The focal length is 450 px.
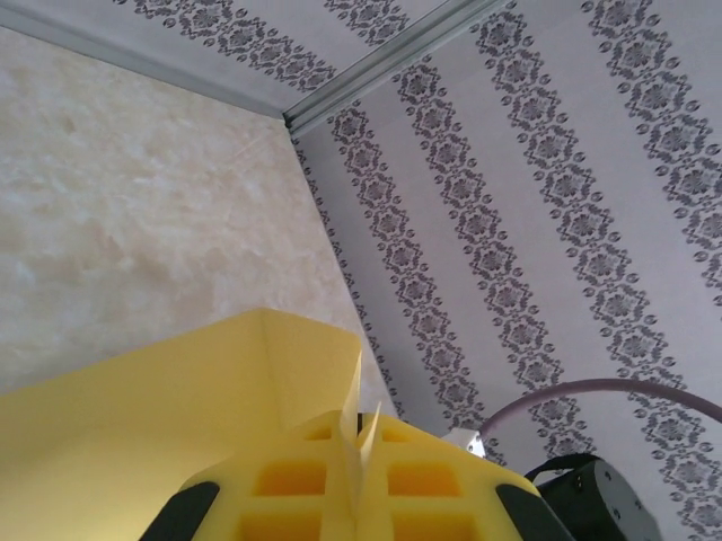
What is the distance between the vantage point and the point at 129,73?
46.2 cm

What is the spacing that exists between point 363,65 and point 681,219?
50.5cm

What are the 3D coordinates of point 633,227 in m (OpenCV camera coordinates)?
(0.371, -0.063, 0.583)

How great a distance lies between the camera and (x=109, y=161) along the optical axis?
0.403 meters

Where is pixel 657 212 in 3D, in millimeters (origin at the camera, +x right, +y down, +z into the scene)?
(394, -80, 569)

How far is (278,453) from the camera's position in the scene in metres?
0.072

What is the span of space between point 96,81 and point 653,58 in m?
0.648

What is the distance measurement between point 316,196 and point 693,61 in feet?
1.842

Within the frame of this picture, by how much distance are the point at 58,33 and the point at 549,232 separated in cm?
62.1

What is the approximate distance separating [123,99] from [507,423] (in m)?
0.664

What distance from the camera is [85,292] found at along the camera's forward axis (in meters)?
0.339

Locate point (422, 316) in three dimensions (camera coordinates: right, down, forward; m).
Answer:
(0.113, 0.069, 0.728)

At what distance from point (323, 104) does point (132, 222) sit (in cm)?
45.4

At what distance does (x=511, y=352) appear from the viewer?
66.9 cm

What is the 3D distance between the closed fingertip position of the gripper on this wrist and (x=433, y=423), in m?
0.687

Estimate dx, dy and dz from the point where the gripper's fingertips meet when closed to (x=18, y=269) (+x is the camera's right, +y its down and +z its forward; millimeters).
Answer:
(-234, -37, 212)

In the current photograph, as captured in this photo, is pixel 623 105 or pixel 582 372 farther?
pixel 582 372

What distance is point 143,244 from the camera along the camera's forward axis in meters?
0.401

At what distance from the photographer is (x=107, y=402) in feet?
1.007

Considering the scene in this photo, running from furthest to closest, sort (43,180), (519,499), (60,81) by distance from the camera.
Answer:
(60,81) > (43,180) > (519,499)

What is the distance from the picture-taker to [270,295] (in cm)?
52.7

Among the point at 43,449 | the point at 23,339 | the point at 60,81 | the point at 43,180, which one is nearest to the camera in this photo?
the point at 43,449

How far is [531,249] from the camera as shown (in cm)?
64.4

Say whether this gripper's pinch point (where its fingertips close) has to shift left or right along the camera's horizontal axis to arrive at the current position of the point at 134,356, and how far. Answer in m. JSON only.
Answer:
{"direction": "left", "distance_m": 0.174}

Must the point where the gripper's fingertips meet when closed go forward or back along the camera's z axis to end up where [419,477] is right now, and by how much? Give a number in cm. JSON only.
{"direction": "back", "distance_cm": 2.2}

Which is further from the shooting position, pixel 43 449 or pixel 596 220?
pixel 596 220

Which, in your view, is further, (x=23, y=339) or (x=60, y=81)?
(x=60, y=81)
